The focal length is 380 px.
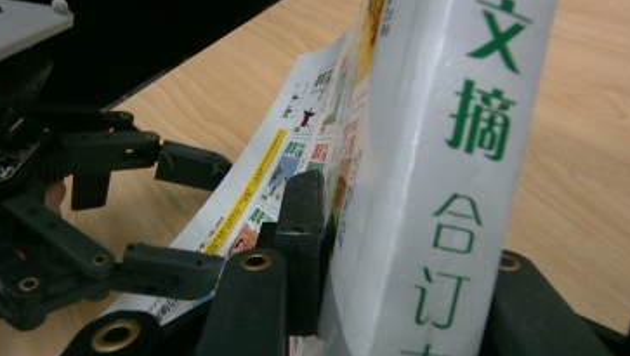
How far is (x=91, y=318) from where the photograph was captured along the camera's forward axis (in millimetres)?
214

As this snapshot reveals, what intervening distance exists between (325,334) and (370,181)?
3.4 centimetres

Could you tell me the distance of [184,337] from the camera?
0.220ft

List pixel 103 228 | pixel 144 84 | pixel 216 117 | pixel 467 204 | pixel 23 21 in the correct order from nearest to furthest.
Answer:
1. pixel 467 204
2. pixel 23 21
3. pixel 103 228
4. pixel 216 117
5. pixel 144 84

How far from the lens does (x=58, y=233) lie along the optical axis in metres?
0.144

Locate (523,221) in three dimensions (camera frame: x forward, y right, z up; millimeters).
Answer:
(183, 103, -21)

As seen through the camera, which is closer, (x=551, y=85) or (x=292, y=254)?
(x=292, y=254)

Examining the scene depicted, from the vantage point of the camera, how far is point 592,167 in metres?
0.191

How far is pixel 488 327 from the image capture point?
0.062 metres

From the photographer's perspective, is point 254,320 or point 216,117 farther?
point 216,117

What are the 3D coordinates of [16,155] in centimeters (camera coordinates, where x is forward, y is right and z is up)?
(16.5, -12.9, 1.0)

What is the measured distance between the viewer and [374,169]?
0.197 feet

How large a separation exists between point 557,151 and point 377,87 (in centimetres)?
18.3

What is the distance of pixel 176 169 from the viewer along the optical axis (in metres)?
0.220

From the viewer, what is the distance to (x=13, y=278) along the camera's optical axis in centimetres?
13.1

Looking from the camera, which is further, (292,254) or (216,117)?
(216,117)

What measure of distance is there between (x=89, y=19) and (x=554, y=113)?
1.243 m

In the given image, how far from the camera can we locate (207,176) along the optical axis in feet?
0.738

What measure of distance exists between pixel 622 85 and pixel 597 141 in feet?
0.159

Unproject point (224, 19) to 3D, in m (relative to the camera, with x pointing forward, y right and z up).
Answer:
(1.419, -0.339, 0.594)

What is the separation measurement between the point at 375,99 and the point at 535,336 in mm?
44

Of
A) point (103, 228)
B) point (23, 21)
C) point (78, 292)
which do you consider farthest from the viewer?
point (103, 228)
